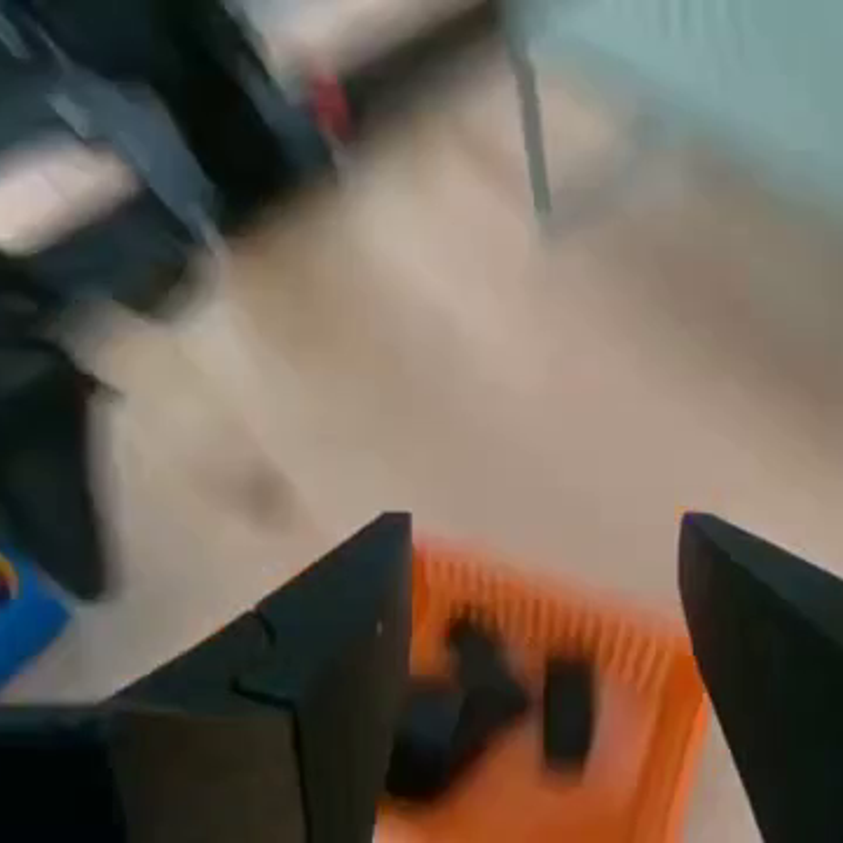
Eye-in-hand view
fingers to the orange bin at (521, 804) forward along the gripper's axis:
14.9 centimeters
